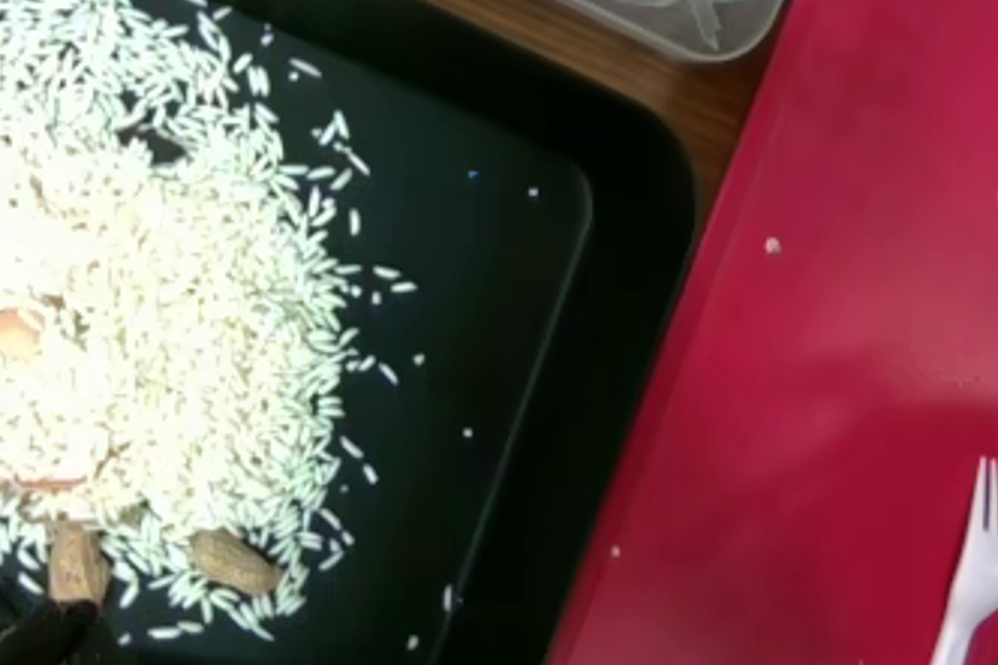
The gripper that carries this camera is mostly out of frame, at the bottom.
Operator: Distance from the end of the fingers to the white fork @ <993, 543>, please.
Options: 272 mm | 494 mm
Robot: 272 mm
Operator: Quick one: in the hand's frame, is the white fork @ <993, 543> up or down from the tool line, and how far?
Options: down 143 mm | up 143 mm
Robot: down 143 mm
